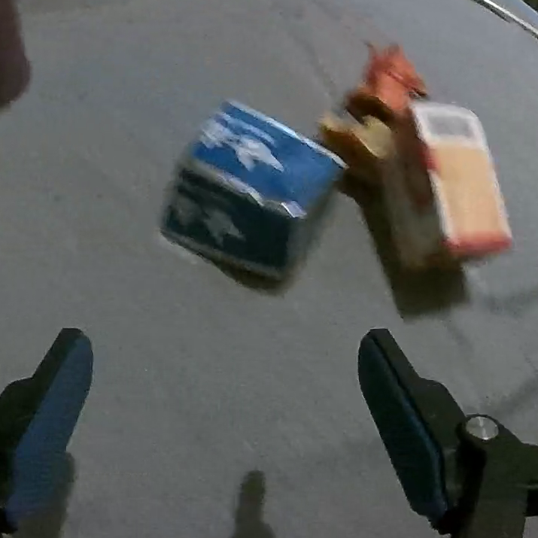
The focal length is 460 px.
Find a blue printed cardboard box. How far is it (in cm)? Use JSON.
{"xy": [249, 189], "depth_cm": 21.0}
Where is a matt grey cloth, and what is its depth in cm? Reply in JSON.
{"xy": [71, 242], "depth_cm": 22.9}
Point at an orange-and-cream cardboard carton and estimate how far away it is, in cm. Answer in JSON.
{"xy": [463, 181], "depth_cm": 20.8}
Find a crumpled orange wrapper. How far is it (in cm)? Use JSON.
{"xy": [391, 71], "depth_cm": 30.8}
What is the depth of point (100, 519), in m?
0.157
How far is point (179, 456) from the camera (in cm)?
17.7
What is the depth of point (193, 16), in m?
0.355
